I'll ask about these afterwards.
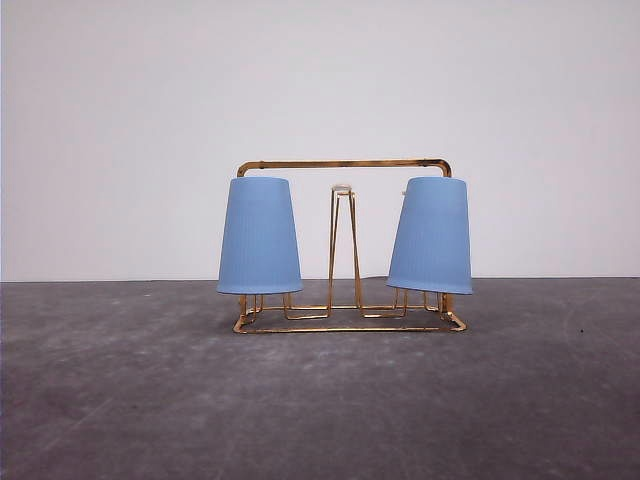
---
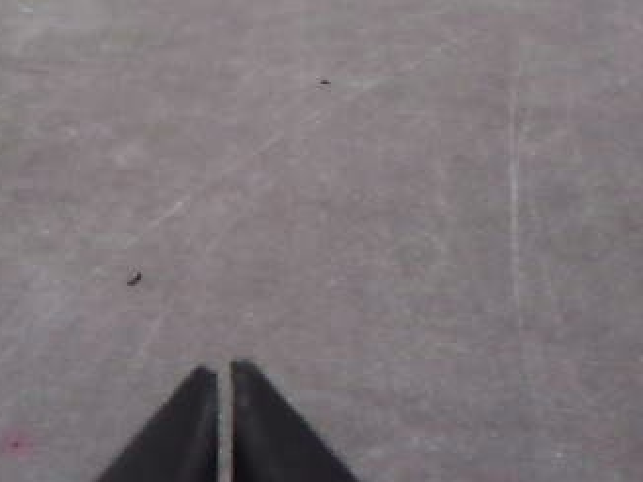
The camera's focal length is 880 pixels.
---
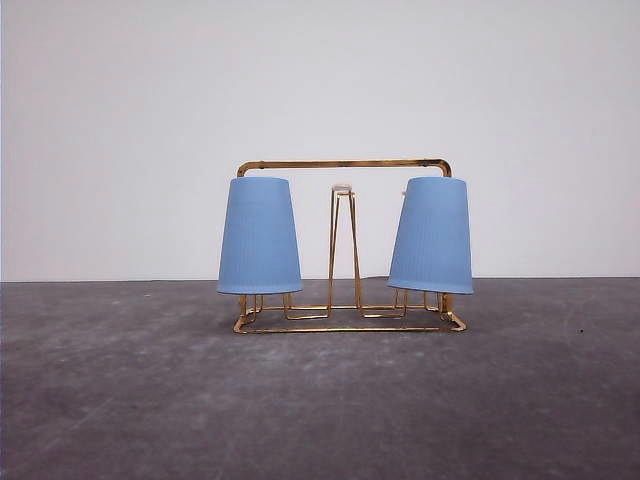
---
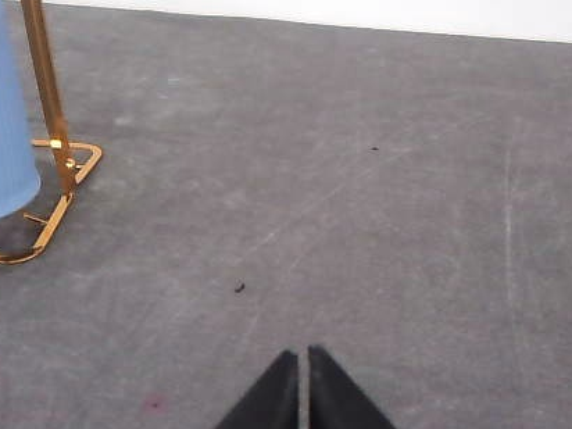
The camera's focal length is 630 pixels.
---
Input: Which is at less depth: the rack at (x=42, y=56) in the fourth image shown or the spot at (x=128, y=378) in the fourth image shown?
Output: The spot at (x=128, y=378) in the fourth image shown
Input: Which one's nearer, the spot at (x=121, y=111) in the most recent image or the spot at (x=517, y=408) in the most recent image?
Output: The spot at (x=517, y=408) in the most recent image
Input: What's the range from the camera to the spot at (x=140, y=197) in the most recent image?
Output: Around 37.8cm
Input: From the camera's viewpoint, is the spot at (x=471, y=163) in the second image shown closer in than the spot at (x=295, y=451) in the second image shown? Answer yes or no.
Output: No
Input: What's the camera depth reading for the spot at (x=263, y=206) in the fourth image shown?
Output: Around 37.7cm
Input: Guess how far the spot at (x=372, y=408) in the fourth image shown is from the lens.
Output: Around 9.5cm
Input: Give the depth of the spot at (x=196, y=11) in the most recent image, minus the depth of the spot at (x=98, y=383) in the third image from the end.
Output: 42.6cm
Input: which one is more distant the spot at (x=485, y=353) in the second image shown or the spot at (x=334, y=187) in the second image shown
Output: The spot at (x=334, y=187) in the second image shown
